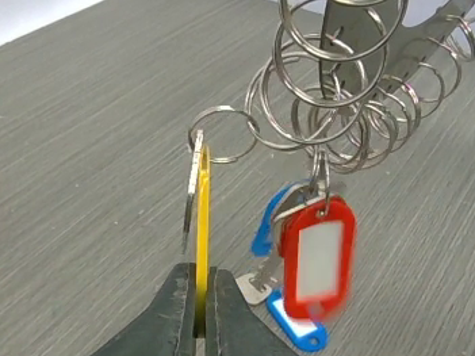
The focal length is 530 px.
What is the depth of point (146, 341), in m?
0.089
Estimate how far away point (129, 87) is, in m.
0.547
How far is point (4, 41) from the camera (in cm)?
66.1
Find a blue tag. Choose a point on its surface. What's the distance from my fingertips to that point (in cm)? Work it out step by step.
Where the fingertips would meet: pixel (198, 276), depth: about 14.9 cm
Blue tag: pixel (306, 335), depth: about 31.9 cm
Forward = object depth - fingertip depth = 31.9 - 14.9 = 17.0 cm
Right of the fingertips: about 6.3 cm
Down from the fingertips: about 5.4 cm
Total distance = sqrt(forward^2 + right^2 + down^2) = sqrt(17.0^2 + 6.3^2 + 5.4^2) = 18.9 cm
